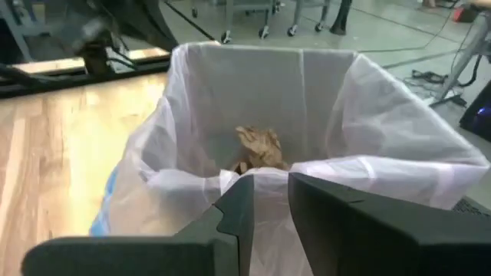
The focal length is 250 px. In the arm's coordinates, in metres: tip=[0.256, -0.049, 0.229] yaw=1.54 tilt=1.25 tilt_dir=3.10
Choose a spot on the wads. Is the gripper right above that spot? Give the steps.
Wads: pixel (257, 149)
Going straight down, the gripper lands: below the image
Offset right in the image ≈ 0.005 m
Offset up in the image ≈ 0.135 m
Image right, in the arm's axes = (cos(yaw), sin(yaw)) = (cos(1.54), sin(1.54)) = (0.031, 1.000)
Image up, in the arm's axes = (-sin(yaw), cos(yaw)) = (-1.000, 0.031)
Move = offset right × image right + offset up × image up = 0.005 × (0.031, 1.000) + 0.135 × (-1.000, 0.031) = (-0.135, 0.009) m
Goal = tip + move = (0.256, -0.049) + (-0.135, 0.009) = (0.121, -0.040) m
Distance to move = √((-0.135)² + 0.009²) = 0.135 m
Lined up (within 0.02 m)? 0.135 ≥ 0.02, so no
